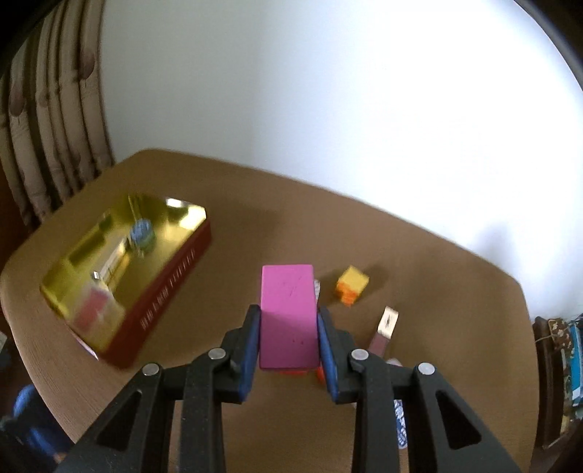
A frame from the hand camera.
sensor-to-surface at x=123, y=250 distance: 28.7 cm
depth reading for the surface at x=180, y=283: 27.5 cm
the surface at x=180, y=283 / the surface at x=259, y=80 distance: 40.8 cm
farther from lens, the surface at x=259, y=80 or the surface at x=435, y=246: the surface at x=435, y=246
